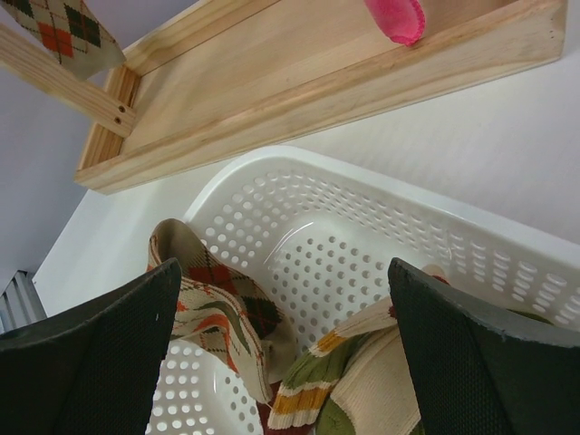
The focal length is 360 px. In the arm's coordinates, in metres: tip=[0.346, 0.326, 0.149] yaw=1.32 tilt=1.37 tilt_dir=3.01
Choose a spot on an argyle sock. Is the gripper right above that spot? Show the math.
Argyle sock: at (63, 24)
Spot straight below the gripper: (386, 320)
Gap right in the image: about -0.262 m
Gap up in the image: about 0.319 m
Image right, in the arm's axes = (cos(yaw), sin(yaw)) = (cos(1.32), sin(1.32)) = (0.248, 0.969)
Image up, in the arm's axes = (-sin(yaw), cos(yaw)) = (-0.969, 0.248)
Move = gap right * image right + gap up * image up = -0.262 * (0.248, 0.969) + 0.319 * (-0.969, 0.248) = (-0.374, -0.175) m
Target = tip + move = (0.346, 0.326) + (-0.374, -0.175) = (-0.028, 0.151) m
Length of the move = sqrt((-0.374)^2 + (-0.175)^2) = 0.413 m
Lined up (within 0.02 m)? 0.413 >= 0.02, so no
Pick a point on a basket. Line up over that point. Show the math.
Basket: at (314, 226)
Spot straight below the gripper: (386, 320)
Gap right in the image: about -0.048 m
Gap up in the image: about 0.084 m
Image right, in the arm's axes = (cos(yaw), sin(yaw)) = (cos(1.32), sin(1.32)) = (0.248, 0.969)
Image up, in the arm's axes = (-sin(yaw), cos(yaw)) = (-0.969, 0.248)
Move = gap right * image right + gap up * image up = -0.048 * (0.248, 0.969) + 0.084 * (-0.969, 0.248) = (-0.093, -0.026) m
Target = tip + move = (0.346, 0.326) + (-0.093, -0.026) = (0.253, 0.300) m
Length of the move = sqrt((-0.093)^2 + (-0.026)^2) = 0.097 m
Lined up before the move (within 0.02 m)? 0.097 >= 0.02, so no
